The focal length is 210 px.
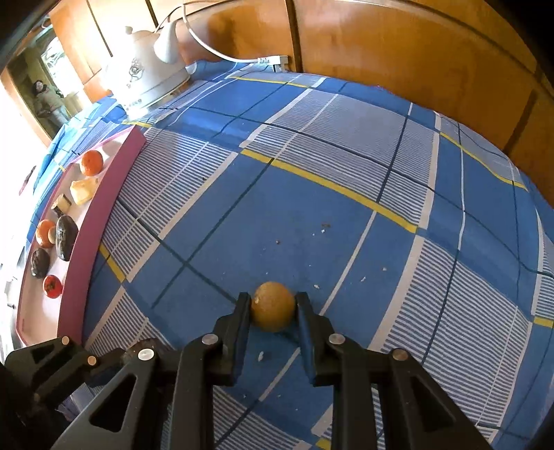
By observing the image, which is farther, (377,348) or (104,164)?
(104,164)

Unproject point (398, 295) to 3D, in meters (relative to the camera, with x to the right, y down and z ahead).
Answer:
(0.080, 0.034, 0.115)

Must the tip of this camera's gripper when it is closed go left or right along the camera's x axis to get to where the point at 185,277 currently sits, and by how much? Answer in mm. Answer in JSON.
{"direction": "left", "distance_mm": 62}

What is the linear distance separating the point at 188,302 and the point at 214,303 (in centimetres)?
1.9

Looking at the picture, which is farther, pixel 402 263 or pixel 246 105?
pixel 246 105

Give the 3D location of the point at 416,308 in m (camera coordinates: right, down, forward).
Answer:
(0.091, 0.042, 0.108)

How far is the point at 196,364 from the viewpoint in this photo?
0.203 ft

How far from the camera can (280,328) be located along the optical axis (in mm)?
109

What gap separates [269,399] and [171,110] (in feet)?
1.23

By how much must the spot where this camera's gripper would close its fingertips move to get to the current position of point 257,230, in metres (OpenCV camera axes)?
(-0.011, -0.045, 0.020)

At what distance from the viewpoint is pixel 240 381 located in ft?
0.35

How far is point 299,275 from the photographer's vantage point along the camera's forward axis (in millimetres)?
132

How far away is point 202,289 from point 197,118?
21.3 cm

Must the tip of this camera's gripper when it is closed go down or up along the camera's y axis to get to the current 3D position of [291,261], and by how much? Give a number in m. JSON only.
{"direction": "up", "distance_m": 0.024}

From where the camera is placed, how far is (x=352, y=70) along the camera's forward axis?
0.24 m

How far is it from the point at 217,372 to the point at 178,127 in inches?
10.61

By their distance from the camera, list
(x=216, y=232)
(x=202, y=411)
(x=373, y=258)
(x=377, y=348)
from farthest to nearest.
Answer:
(x=216, y=232), (x=373, y=258), (x=377, y=348), (x=202, y=411)

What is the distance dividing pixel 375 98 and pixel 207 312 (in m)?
0.30

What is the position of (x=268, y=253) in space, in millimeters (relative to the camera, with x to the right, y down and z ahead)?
(-3, 7, 141)

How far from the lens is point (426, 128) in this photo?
17.3cm

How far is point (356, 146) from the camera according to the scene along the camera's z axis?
0.17 metres

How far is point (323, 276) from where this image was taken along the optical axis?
129 mm

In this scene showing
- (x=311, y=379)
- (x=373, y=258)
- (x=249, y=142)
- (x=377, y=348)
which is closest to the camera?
(x=311, y=379)

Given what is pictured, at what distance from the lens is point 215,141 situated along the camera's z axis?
198 millimetres

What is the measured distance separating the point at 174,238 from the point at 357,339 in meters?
0.15

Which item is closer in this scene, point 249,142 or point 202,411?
point 202,411

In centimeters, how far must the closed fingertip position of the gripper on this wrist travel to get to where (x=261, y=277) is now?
1.7
